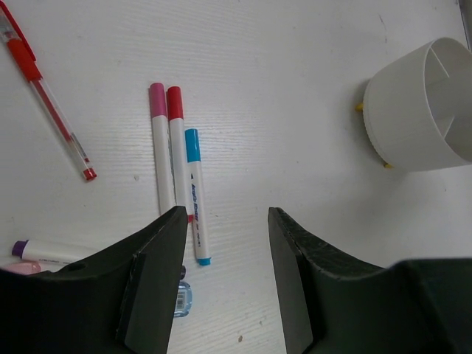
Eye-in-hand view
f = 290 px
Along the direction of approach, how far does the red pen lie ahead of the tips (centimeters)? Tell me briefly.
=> 12.2 cm forward.
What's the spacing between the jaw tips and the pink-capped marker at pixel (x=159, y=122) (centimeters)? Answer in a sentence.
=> The gap is 13.4 cm.
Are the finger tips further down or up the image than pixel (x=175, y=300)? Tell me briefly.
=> In the image, the finger tips appear further up.
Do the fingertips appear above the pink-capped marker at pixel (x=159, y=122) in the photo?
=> No.
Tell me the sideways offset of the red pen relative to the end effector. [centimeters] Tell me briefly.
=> Around 15.2 cm left.
